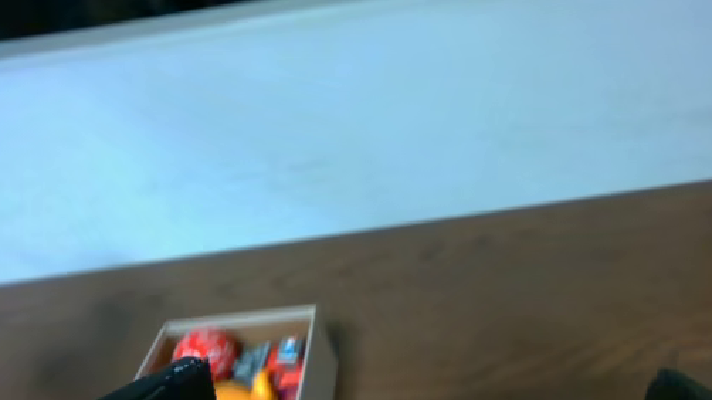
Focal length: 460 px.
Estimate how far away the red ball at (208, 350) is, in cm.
51.6
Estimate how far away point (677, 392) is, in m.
0.085
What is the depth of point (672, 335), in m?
0.552
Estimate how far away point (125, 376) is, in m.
0.620
